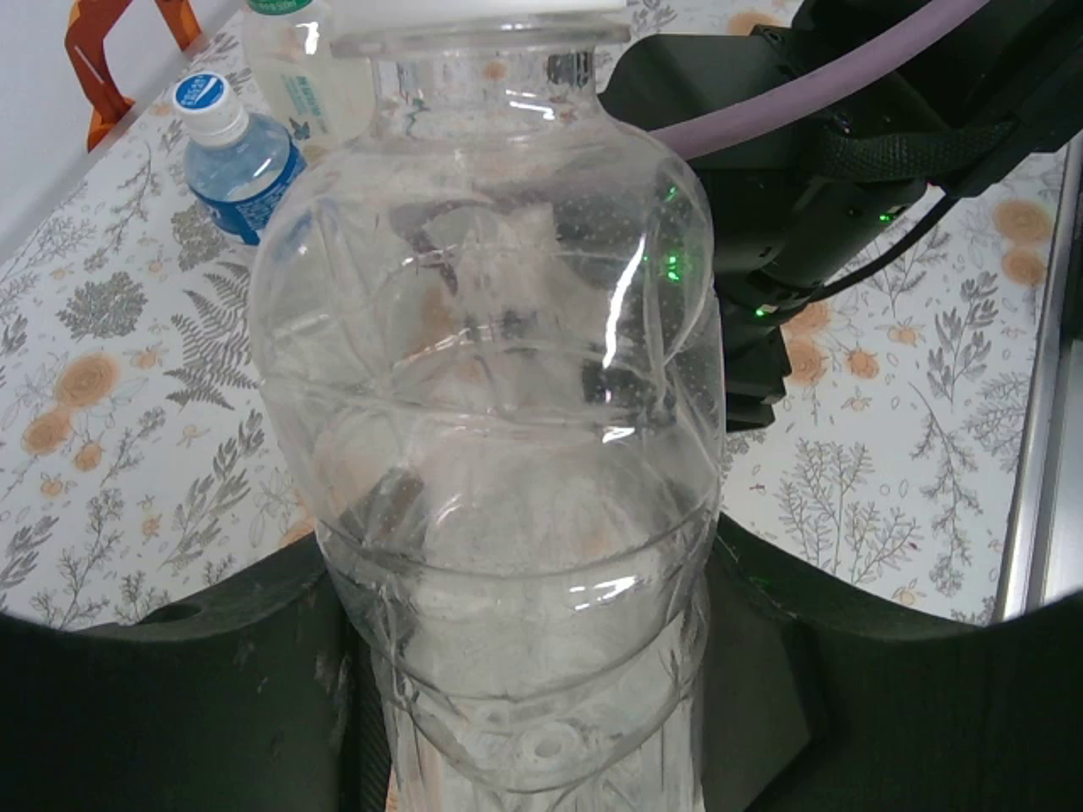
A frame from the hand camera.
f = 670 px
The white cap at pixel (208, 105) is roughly 3.0 cm across.
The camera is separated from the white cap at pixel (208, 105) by 32.9 cm.
